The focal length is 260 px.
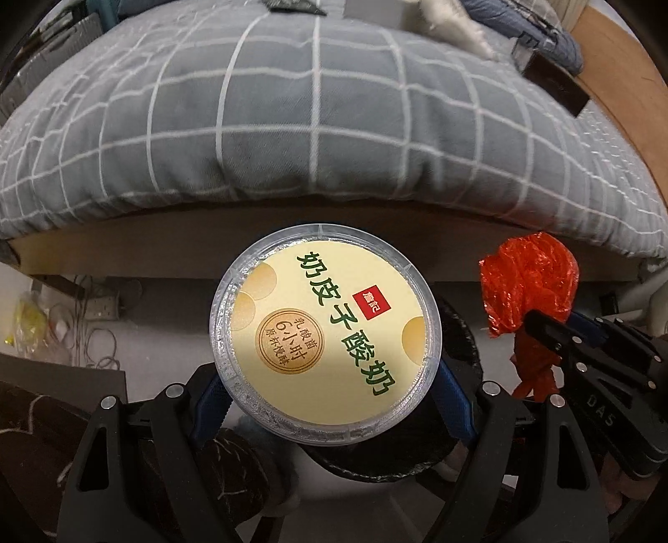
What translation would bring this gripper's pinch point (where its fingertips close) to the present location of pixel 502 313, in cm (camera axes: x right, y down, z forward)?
(10.7, -1.1, 0.3)

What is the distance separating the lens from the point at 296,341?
84mm

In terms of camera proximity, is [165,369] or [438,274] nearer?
[438,274]

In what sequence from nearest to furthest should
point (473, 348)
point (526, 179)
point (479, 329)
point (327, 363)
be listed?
point (327, 363) < point (526, 179) < point (473, 348) < point (479, 329)

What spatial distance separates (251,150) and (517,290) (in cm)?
17.5

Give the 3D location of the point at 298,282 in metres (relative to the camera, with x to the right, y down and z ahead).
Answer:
(-0.012, 0.003, 0.095)

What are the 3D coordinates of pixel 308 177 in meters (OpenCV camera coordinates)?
(-0.012, -0.049, 0.124)

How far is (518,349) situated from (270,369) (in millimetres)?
177

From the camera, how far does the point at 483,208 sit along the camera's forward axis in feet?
0.502

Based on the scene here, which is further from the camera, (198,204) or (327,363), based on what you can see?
(198,204)

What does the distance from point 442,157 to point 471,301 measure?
604 millimetres

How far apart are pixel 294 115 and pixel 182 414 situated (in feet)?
0.437

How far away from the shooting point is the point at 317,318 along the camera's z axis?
3.50 inches

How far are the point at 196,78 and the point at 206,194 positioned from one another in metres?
0.072

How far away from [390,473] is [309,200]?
34.2cm

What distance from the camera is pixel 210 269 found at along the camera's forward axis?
297 mm

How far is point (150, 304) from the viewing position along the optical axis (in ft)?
1.790

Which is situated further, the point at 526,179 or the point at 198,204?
the point at 198,204

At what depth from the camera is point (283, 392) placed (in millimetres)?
75

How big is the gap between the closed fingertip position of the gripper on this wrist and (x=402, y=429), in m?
0.353

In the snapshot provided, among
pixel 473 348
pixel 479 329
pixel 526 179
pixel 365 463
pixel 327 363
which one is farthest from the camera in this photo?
pixel 479 329

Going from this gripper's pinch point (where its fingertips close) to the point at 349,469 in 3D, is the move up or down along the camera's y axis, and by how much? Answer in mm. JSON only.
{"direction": "down", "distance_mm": 217}

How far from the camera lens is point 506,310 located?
131mm

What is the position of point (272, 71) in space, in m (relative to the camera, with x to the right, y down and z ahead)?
(-0.031, -0.108, 0.102)

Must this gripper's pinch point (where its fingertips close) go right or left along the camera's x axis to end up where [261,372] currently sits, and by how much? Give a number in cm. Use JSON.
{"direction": "left", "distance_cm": 2.2}

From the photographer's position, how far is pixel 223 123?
0.107 meters

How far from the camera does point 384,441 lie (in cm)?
35.1
